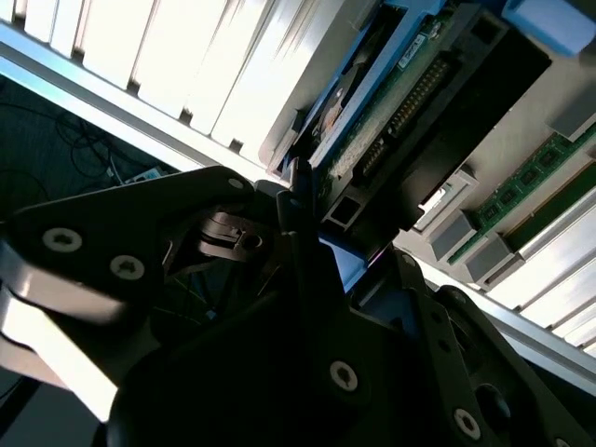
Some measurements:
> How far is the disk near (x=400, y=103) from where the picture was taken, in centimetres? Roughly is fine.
The camera is 11 centimetres from the disk near (x=400, y=103).
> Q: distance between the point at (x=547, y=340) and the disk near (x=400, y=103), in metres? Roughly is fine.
roughly 0.34 metres
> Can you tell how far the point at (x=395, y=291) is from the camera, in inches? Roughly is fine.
Close to 4 inches.
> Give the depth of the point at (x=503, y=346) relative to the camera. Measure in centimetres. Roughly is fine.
That's 10 centimetres.
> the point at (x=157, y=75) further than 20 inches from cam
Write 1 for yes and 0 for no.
0
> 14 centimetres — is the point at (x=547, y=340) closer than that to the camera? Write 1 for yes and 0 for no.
0
